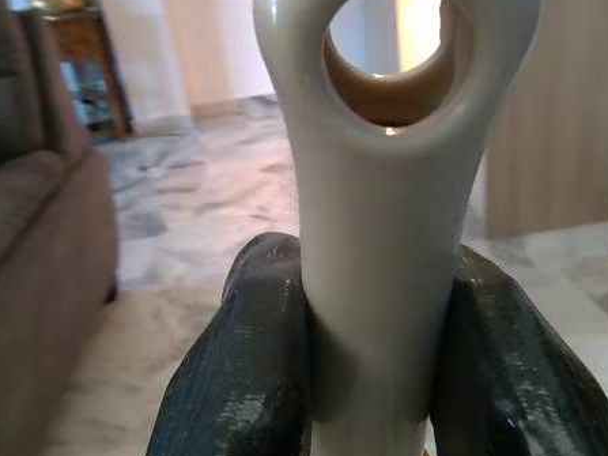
Which object, the spot at pixel (25, 342) or the spot at pixel (366, 215), has more distance to the camera? Tell me briefly. the spot at pixel (25, 342)
From the camera, how far is the spot at pixel (304, 312)? Tell me briefly. That's 7.1 cm.
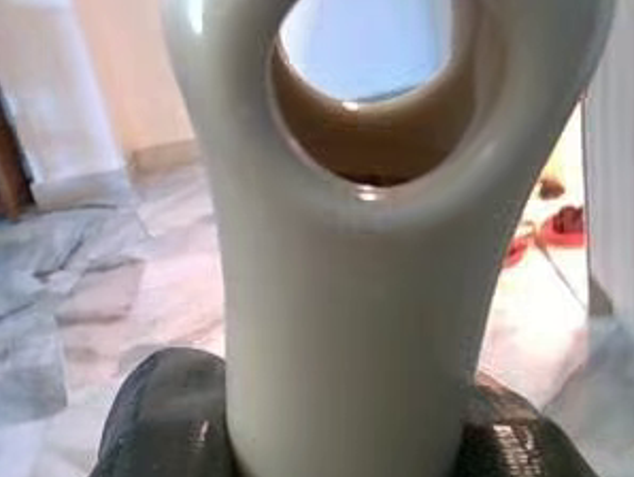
From the camera, how far is the spot at pixel (375, 284)? Tell me briefly. That's 6.1 cm.
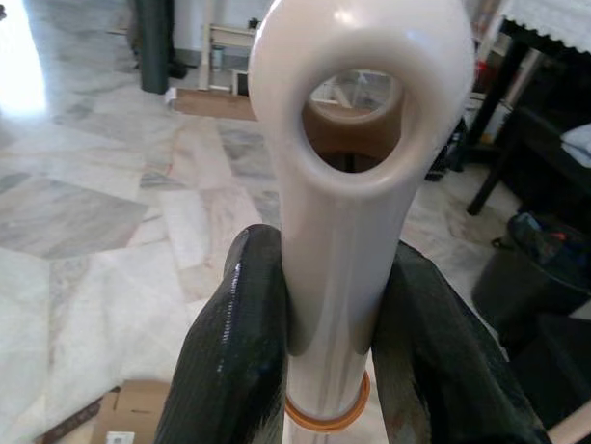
From the camera, how far is the spot at pixel (117, 389)? Tell me briefly. That's 80.1 cm.
